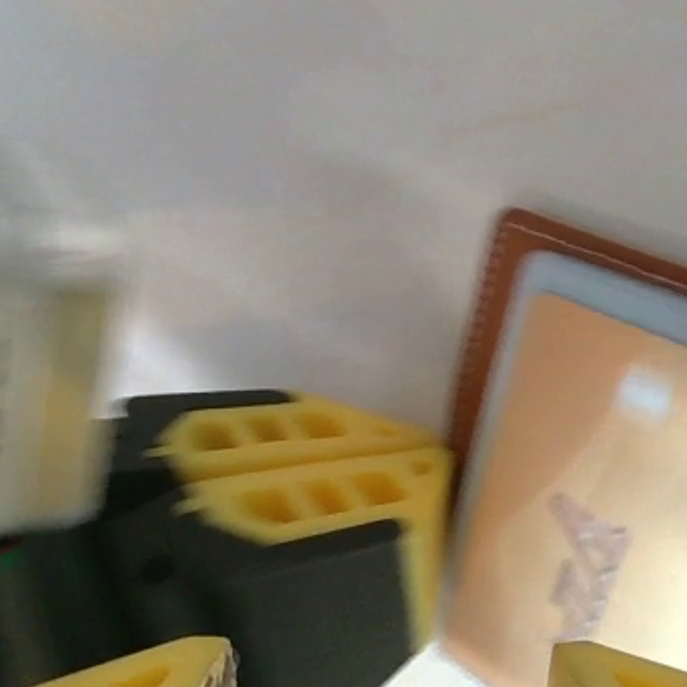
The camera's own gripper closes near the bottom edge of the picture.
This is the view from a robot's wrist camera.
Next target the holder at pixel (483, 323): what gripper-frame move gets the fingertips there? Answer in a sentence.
That's 1.9cm to the right, 1.1cm up and 8.6cm forward.
